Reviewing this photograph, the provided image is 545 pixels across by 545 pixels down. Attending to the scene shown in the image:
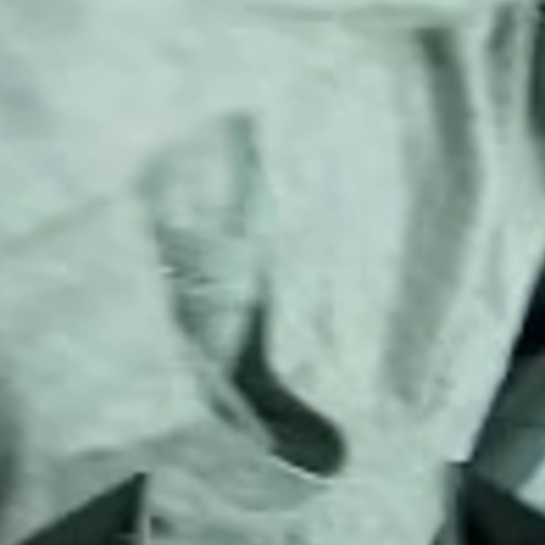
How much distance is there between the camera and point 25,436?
13.65 inches

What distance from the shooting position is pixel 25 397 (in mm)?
346

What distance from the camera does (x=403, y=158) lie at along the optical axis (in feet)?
1.47

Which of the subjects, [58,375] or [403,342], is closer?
[58,375]

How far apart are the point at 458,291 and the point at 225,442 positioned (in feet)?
0.39

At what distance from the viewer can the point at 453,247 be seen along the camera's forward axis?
0.47 metres

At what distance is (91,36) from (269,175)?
7.6 cm

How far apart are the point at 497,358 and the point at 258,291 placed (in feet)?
0.46

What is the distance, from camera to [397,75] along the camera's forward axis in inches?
17.24

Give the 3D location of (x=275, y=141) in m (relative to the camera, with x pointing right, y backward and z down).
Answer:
(0.001, -0.401, -0.039)

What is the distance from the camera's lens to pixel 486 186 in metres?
0.48

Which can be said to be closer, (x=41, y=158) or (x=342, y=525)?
(x=41, y=158)

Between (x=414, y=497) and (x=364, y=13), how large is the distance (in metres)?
0.18

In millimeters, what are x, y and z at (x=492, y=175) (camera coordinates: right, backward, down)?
(79, -479, -35)

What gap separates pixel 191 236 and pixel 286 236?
0.04 meters

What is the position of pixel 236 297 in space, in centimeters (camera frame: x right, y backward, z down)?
(-1.1, -39.8, 0.8)

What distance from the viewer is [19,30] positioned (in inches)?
13.13

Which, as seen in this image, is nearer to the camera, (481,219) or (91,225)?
(91,225)

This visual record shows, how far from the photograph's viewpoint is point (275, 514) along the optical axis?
0.42 meters

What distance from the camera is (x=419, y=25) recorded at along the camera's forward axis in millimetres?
439

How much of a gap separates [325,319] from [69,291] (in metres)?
0.10
